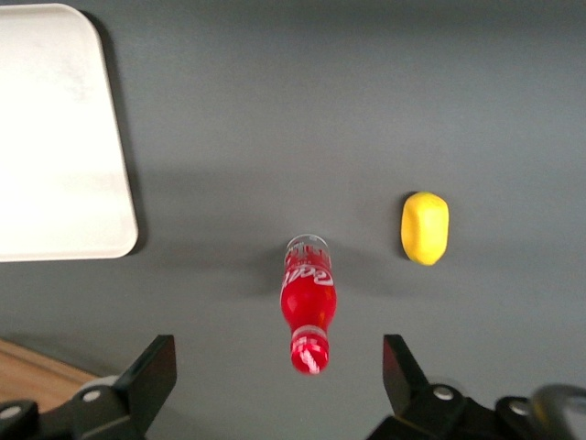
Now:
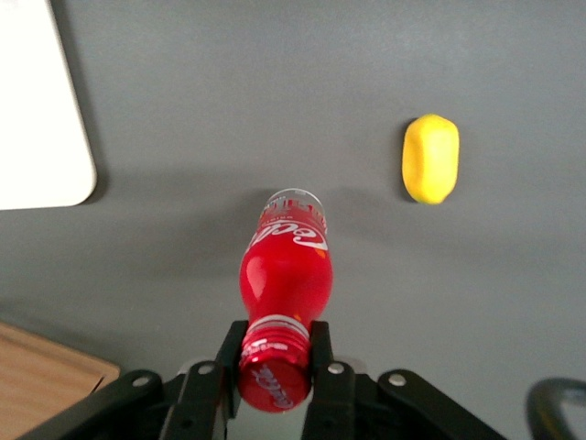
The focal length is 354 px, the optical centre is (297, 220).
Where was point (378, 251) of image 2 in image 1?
[379, 300]
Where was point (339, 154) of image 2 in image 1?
[347, 219]
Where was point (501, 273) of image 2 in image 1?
[485, 320]
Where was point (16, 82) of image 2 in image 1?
[76, 154]
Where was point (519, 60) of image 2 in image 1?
[500, 148]
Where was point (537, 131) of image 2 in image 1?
[515, 204]
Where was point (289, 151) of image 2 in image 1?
[305, 216]
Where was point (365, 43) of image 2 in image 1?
[372, 132]
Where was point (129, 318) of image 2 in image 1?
hidden
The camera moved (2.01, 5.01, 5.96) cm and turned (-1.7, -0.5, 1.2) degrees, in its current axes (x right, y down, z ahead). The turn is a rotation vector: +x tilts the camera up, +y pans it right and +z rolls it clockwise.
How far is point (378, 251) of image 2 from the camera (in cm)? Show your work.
Match in image 1: (379, 300)
Lens distortion: small
Corrected for the turn = (379, 300) rotated by (1.7, 0.5, -1.2) degrees = (383, 287)
Parallax in y = 287 - 251 = 36 px
Pixels from centre = 287 - 220 = 67 px
Depth = (focal length * move down - pixels from centre * move ahead) / parallax = (354 * 5.01 - 67 * 5.96) / 36 = (1773.54 - 399.32) / 36 = 1374.22 / 36 = 38.2 cm
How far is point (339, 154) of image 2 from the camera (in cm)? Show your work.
Match in image 1: (347, 219)
Lens distortion: small
Corrected for the turn = (347, 219) rotated by (1.7, 0.5, -1.2) degrees = (350, 207)
Parallax in y = 207 - 154 = 53 px
Pixels from centre = 207 - 220 = -13 px
Depth = (focal length * move down - pixels from centre * move ahead) / parallax = (354 * 5.01 - (-13) * 5.96) / 53 = (1773.54 - (-77.48)) / 53 = 1851.02 / 53 = 34.9 cm
